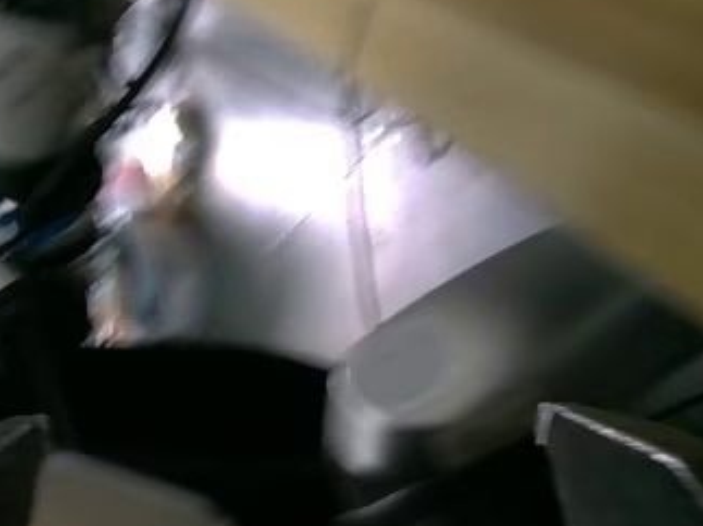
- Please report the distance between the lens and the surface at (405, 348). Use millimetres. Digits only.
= 450
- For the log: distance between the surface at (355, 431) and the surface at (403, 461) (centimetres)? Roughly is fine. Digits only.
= 3
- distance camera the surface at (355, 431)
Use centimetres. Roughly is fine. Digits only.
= 45
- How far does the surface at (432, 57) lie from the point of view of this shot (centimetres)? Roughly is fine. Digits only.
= 44
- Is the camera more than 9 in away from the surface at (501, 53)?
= Yep.
